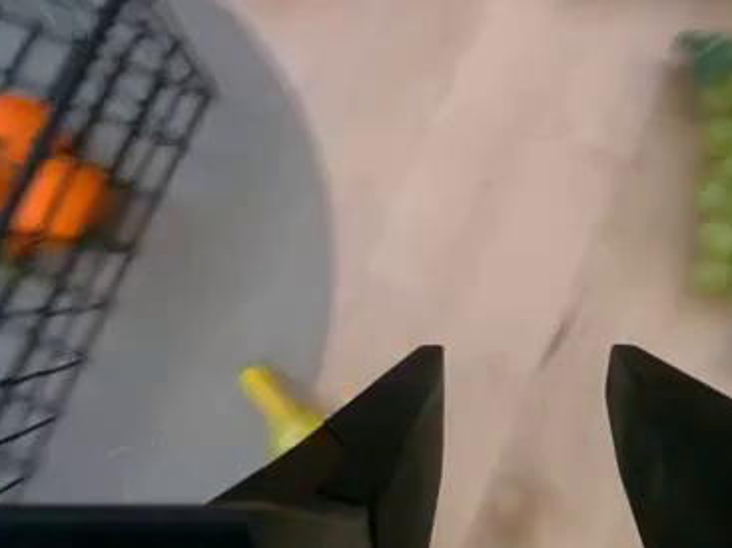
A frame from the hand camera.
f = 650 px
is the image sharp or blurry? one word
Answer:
Blurry
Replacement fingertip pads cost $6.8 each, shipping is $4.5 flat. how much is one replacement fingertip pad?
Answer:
$6.8 each
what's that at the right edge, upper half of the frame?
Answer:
It's a cluster of small round green things with a darker green top, possibly grapes.
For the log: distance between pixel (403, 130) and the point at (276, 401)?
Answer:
The distance is about 5.7 in.
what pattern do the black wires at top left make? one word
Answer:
Grid
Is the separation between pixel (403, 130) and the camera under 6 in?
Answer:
no
